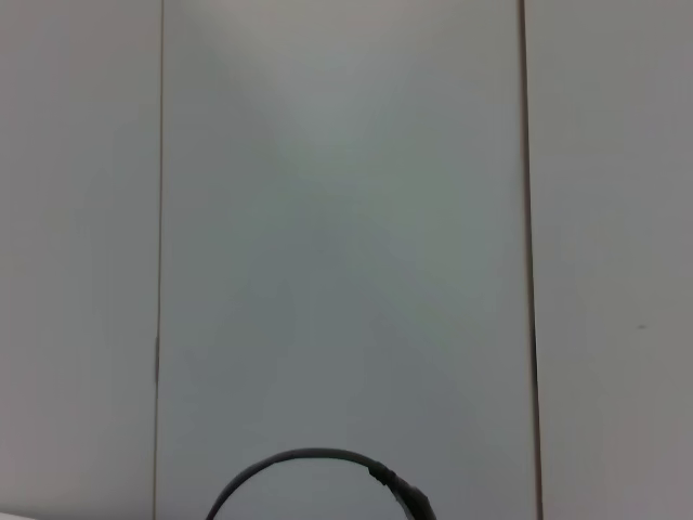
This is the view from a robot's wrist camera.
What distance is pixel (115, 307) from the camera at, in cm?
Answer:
70.6 centimeters.
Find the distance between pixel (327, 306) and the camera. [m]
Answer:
0.610 meters.
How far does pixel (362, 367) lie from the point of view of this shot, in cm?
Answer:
59.3 centimeters.
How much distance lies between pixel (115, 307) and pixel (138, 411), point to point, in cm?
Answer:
11.3 centimeters.
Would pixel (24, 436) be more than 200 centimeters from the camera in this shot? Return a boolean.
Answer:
False
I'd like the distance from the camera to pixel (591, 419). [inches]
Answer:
20.3 inches.
